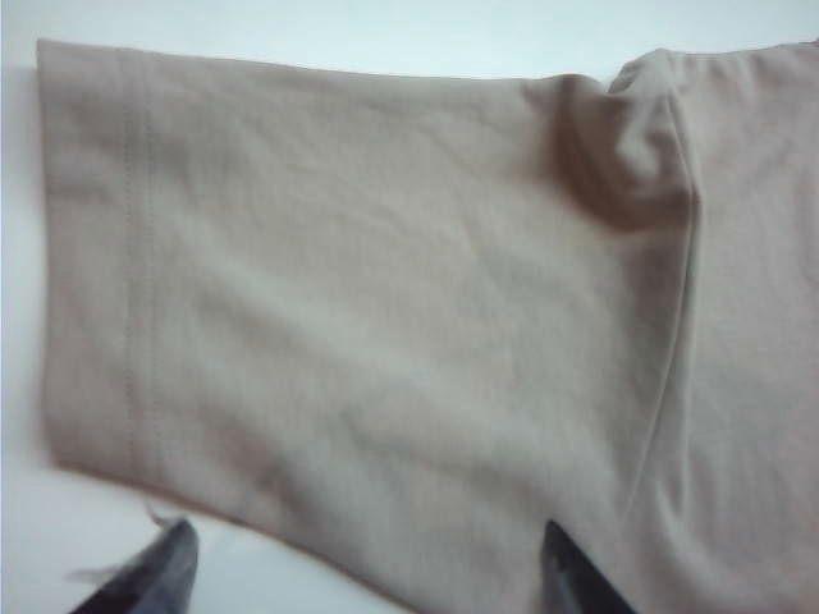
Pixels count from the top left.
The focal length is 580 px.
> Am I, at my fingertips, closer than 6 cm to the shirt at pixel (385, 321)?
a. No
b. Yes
a. No
